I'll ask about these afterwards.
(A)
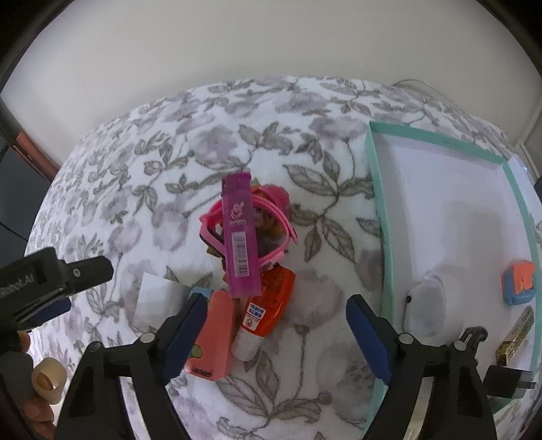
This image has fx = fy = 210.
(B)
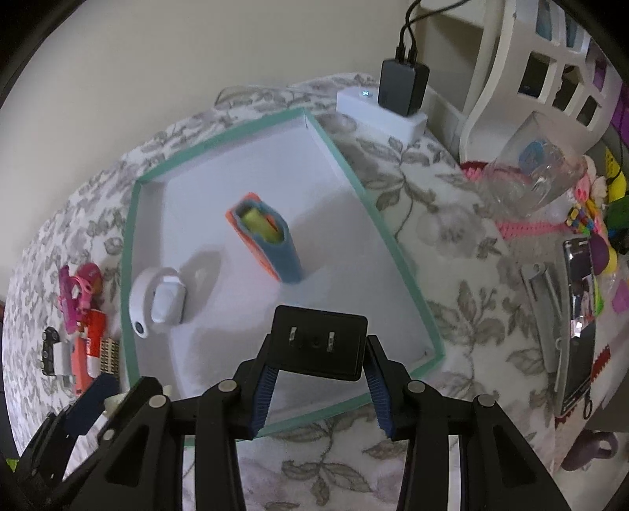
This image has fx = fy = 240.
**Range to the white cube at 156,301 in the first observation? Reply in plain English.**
About 14.1 centimetres from the camera.

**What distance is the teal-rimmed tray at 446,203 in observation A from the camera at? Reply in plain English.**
I'd say 15.6 centimetres.

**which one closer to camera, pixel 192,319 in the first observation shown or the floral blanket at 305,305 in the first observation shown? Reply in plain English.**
Pixel 192,319 in the first observation shown is closer to the camera.

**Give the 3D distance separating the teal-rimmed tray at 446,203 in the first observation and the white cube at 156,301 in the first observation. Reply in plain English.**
The distance is about 28.1 centimetres.

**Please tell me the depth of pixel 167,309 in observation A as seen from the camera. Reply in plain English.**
Depth: 13.9 centimetres.

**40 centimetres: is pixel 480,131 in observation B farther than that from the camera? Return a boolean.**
false

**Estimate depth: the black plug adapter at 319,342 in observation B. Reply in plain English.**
About 9.0 centimetres.

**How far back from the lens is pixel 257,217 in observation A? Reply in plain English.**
Its depth is about 15.3 centimetres.

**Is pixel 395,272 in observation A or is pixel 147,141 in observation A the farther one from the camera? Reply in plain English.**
Pixel 147,141 in observation A is further.

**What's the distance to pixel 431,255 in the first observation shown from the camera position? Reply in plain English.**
Approximately 14.2 centimetres.

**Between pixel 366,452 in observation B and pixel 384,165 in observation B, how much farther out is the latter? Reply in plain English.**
Roughly 9.2 centimetres.

